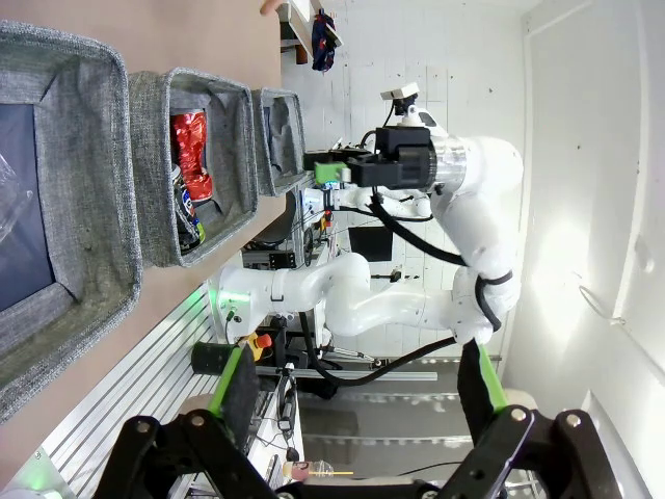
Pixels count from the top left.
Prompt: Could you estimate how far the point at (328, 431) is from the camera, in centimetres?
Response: 314.2 cm

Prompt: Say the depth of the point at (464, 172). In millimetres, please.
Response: 501 mm

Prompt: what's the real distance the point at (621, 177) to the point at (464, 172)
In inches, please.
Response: 81.9 in

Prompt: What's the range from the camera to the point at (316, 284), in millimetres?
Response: 943 mm

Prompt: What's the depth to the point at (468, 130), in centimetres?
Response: 336.6 cm

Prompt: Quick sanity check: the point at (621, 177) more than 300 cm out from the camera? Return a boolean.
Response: false

